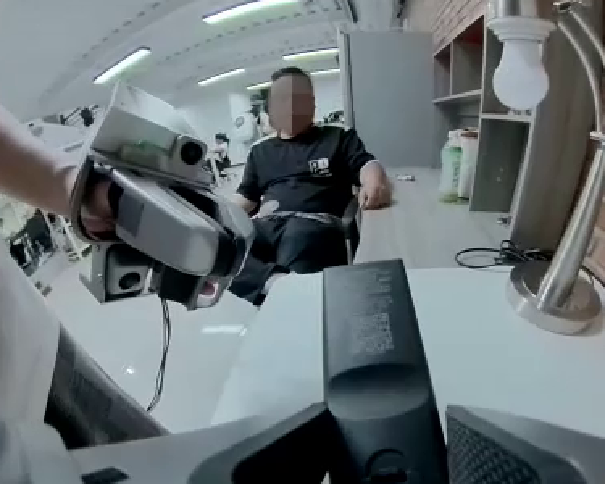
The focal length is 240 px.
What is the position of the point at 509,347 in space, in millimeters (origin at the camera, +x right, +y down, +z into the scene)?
(239, 121, 201)

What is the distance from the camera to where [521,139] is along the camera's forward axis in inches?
18.84

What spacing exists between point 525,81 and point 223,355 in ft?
5.320

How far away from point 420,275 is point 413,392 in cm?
31.7

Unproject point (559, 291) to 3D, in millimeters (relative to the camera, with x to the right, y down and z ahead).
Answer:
(339, 52, 207)

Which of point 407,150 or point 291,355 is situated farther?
point 407,150

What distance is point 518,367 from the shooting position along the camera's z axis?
175 millimetres

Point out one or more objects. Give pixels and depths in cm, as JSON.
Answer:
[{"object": "long black remote control", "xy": [376, 412], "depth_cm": 8.9}, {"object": "person", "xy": [297, 170], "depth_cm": 105.8}]

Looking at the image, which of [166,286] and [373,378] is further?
[166,286]

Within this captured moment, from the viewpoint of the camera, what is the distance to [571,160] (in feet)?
0.902

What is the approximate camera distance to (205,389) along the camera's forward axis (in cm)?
121.2

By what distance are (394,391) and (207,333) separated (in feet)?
5.688

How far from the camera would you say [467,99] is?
64.7cm

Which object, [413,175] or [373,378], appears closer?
[373,378]

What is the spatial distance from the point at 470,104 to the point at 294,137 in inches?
29.14

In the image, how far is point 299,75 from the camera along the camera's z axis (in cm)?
99.1

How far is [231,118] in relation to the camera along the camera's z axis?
4.718 meters

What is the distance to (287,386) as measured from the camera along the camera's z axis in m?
0.253
